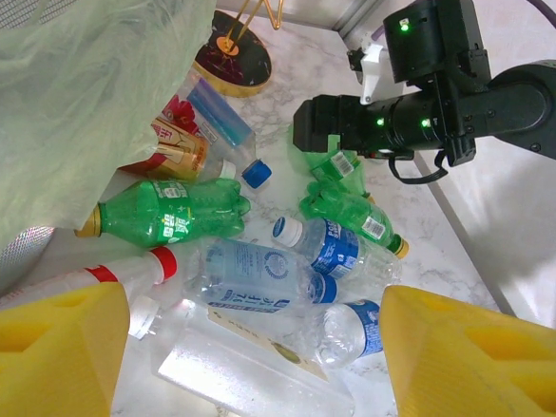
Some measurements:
lateral offset of the green bottle from the gripper fingers?
Left: 0.073m.

How much more must the gripper move forward for its fingers to be level with the green bottle?
0.202m.

